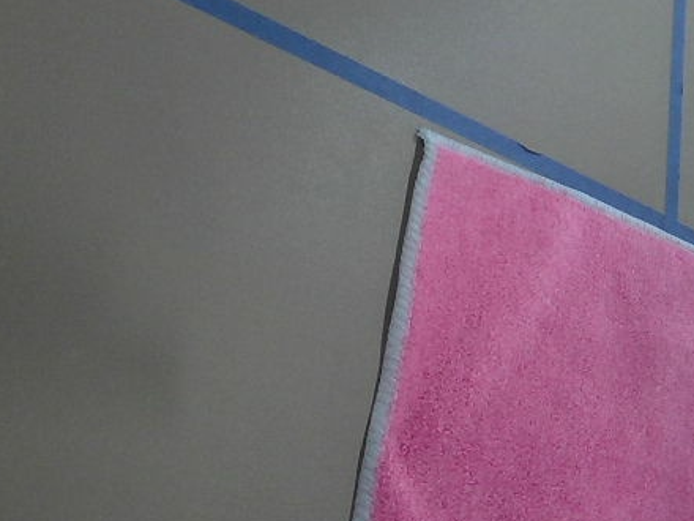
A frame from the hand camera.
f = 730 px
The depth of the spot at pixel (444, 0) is 33.2 centimeters.
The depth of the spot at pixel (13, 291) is 22.6 centimeters.
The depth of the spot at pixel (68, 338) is 23.1 centimeters.
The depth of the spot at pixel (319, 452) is 26.5 centimeters.
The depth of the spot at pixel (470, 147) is 32.2 centimeters.
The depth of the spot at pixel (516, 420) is 30.7 centimeters.
